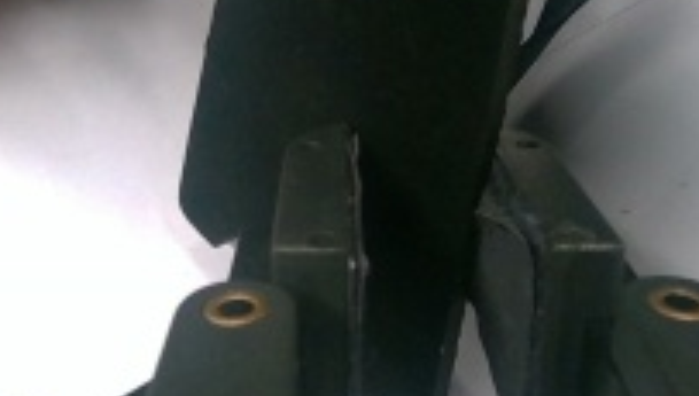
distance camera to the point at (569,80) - 16 centimetres
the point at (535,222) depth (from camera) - 8 centimetres
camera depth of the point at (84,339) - 15 centimetres
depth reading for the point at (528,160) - 9 centimetres
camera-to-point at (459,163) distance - 9 centimetres
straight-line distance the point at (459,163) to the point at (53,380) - 10 centimetres
